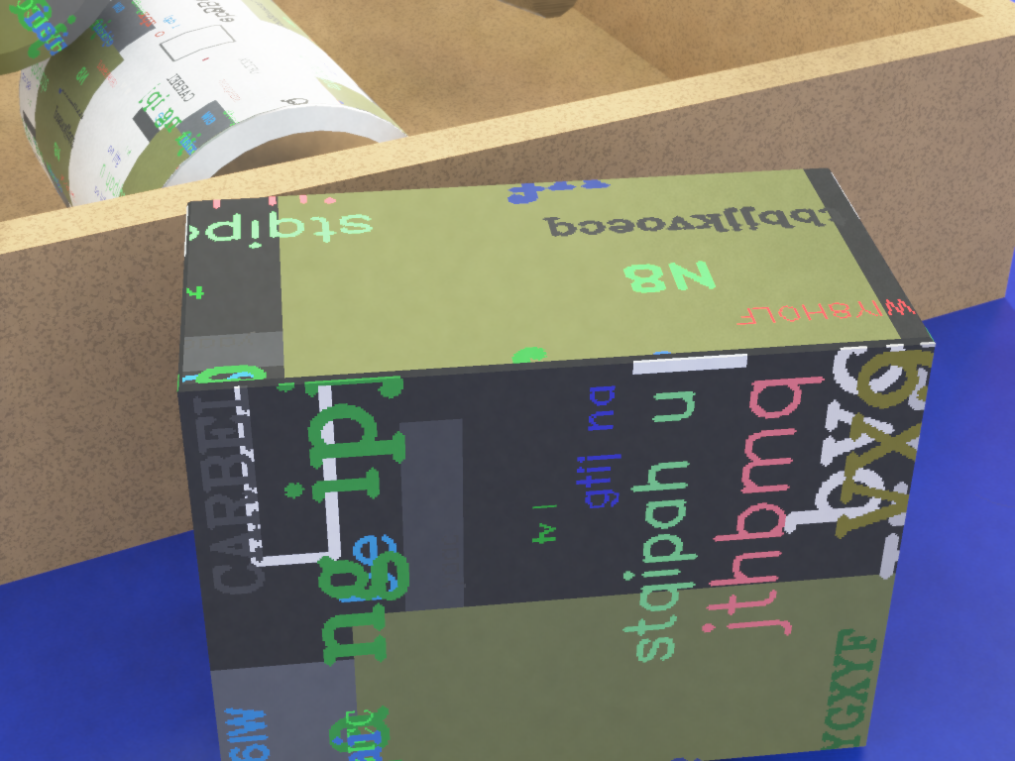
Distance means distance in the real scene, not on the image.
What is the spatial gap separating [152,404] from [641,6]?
0.272 meters

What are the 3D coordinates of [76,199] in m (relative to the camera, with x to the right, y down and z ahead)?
(-0.100, -0.042, 0.406)

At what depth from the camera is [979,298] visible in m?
0.449

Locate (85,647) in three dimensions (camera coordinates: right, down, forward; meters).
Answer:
(-0.083, 0.052, 0.341)

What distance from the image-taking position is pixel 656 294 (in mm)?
281

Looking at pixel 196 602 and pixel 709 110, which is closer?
pixel 196 602

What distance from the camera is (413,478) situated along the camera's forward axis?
27.2cm

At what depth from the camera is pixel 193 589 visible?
0.356 m

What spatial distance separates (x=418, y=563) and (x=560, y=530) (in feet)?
0.077

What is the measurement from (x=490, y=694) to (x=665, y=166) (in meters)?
0.133

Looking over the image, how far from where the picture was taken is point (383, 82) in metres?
0.554

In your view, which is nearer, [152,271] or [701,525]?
[701,525]

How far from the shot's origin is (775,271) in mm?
287

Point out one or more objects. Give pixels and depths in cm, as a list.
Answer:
- box (546, 468): 27.5 cm

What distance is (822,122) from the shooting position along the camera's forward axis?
39.4 cm

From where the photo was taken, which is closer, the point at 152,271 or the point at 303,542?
the point at 303,542

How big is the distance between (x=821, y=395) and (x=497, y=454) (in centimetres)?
5.2

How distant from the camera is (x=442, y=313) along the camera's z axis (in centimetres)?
27.5
